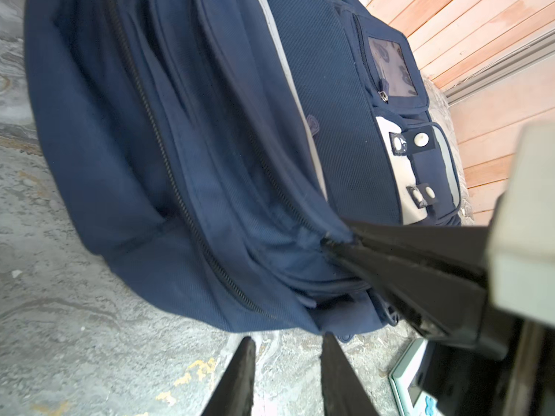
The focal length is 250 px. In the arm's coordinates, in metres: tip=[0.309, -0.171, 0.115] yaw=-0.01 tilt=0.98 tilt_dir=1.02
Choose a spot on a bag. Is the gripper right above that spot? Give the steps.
Bag: pixel (222, 136)
Spot straight below the gripper: (226, 332)
Offset right in the picture ≈ -0.024 m
Offset up in the picture ≈ 0.089 m
Picture right, in the arm's axes = (cos(yaw), sin(yaw)) = (cos(-0.01), sin(-0.01)) = (1.000, -0.010)
Picture up, in the arm's axes = (-sin(yaw), cos(yaw)) = (0.010, 1.000)
Move = offset right × picture right + offset up × picture up = -0.024 × (1.000, -0.010) + 0.089 × (0.010, 1.000) = (-0.023, 0.089) m
Goal = tip + move = (0.309, -0.171) + (-0.023, 0.089) = (0.286, -0.082) m
Length of the move = √((-0.023)² + 0.089²) = 0.092 m
Lined up (within 0.02 m)? 0.092 ≥ 0.02, so no
